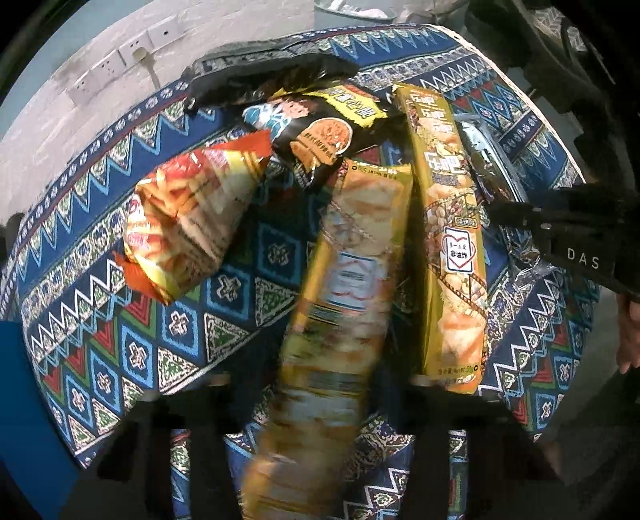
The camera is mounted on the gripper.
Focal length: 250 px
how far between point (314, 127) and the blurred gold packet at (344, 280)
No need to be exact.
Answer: 3in
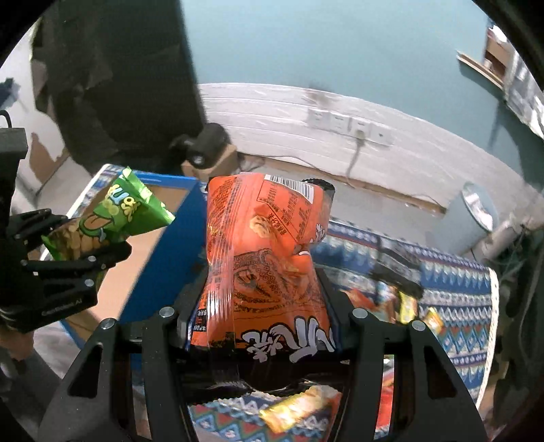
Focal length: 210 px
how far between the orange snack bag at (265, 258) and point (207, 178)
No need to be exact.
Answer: 34in
